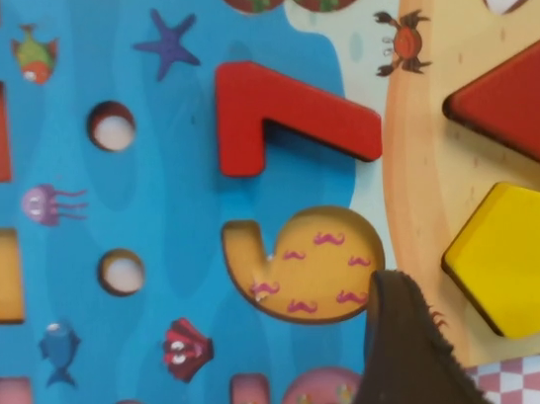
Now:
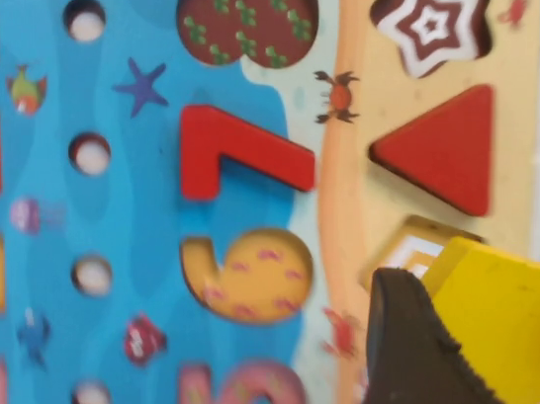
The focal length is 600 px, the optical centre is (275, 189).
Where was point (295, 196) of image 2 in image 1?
[356, 166]
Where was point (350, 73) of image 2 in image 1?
[418, 12]
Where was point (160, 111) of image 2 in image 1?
[191, 71]
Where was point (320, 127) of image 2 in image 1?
[384, 81]
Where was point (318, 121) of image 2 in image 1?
[381, 73]
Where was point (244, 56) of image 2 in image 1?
[288, 0]
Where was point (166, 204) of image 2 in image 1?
[203, 184]
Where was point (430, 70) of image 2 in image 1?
[516, 4]
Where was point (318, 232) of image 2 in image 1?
[387, 209]
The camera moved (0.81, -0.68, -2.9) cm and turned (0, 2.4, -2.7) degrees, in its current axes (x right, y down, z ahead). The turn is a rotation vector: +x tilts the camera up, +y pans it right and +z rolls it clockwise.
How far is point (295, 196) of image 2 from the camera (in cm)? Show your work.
In image 1: (356, 166)
Lens distortion: small
Without the rotation = (356, 166) rotated by (0, -2.4, 2.7) degrees = (332, 169)
Disparity in x = 332 - 295 = 37 px
Pixels from centre = 332 - 275 = 57 px
Depth = (focal length · move right - pixels from centre · move ahead) / disparity = (600 · 0.81 - 57 · (-2.9)) / 37 = (486 - (-165.3)) / 37 = 651.3 / 37 = 17.6 cm
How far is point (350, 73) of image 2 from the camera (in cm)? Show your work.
In image 1: (418, 12)
Lens distortion: small
Without the rotation = (418, 12) rotated by (0, -2.4, 2.7) degrees = (400, 20)
Disparity in y = 20 - 73 = -53 px
Pixels from centre = 20 - 189 = -169 px
Depth = (focal length · move down - pixels from centre · move ahead) / disparity = (600 · (-0.68) - (-169) · (-2.9)) / (-53) = (-408 - 490.1) / (-53) = -898.1 / (-53) = 16.9 cm
